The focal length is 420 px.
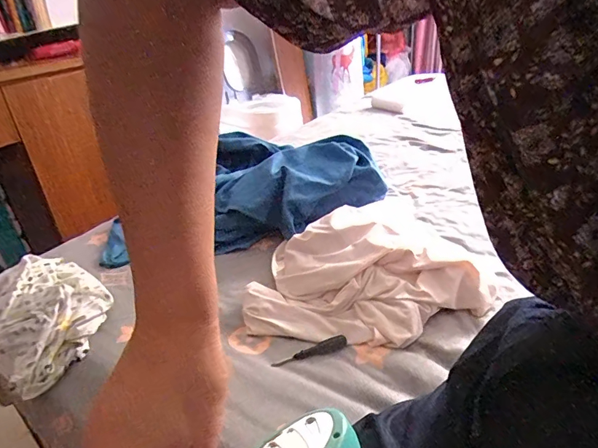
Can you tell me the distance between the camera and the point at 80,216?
1.432 m

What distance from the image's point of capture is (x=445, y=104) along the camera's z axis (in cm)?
146.1

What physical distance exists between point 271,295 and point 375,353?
0.568ft

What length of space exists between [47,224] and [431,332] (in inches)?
58.74

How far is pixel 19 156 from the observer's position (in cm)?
135.3

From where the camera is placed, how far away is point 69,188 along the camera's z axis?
1.332 m

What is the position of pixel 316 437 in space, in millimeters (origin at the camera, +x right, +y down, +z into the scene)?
(14, 161, 317)

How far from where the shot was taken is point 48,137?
45.12 inches

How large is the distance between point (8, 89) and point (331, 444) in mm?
1226

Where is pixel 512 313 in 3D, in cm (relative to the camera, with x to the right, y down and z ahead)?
(17.0, 7.1, 33.1)

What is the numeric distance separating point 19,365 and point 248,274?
1.262ft

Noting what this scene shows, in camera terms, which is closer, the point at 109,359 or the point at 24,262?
the point at 109,359

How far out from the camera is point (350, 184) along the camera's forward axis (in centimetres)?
81.8

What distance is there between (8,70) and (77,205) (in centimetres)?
43.9

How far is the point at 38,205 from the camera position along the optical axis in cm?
151.6

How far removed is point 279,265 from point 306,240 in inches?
3.72

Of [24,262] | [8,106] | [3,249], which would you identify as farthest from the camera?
[3,249]

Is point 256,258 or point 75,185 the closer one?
point 256,258

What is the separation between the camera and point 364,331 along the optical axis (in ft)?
1.879

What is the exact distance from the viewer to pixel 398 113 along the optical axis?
1.458 meters

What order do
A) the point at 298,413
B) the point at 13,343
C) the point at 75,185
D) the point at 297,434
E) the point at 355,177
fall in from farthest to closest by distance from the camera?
1. the point at 75,185
2. the point at 355,177
3. the point at 13,343
4. the point at 298,413
5. the point at 297,434

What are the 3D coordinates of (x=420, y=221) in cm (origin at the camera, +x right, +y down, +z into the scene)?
(24.6, -0.6, 84.0)

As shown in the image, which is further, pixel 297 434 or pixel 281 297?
pixel 281 297
